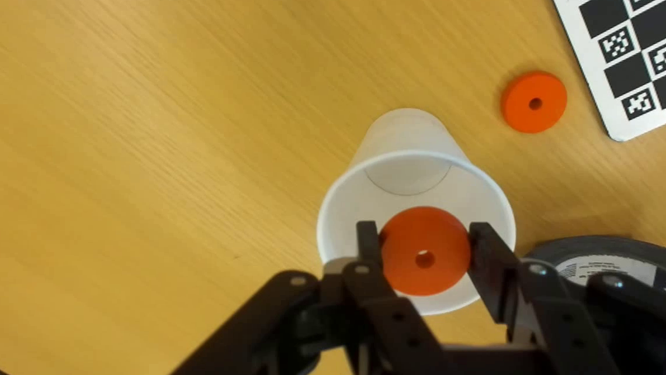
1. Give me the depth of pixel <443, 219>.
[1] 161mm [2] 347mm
1
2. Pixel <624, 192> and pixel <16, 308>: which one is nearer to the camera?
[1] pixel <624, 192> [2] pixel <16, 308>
1
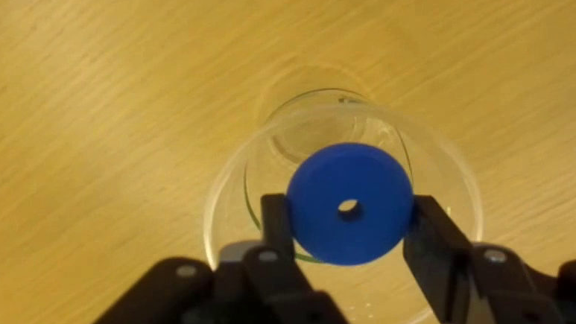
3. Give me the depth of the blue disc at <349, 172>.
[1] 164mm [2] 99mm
1
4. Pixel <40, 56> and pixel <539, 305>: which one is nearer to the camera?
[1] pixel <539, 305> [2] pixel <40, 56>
1
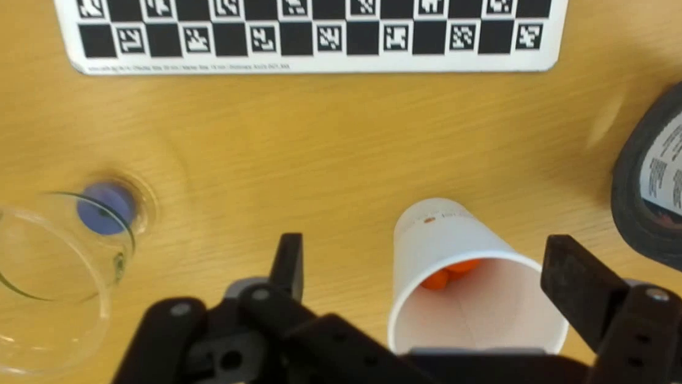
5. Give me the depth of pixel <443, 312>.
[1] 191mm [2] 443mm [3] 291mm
3
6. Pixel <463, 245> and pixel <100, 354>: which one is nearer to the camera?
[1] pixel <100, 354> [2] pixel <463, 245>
2
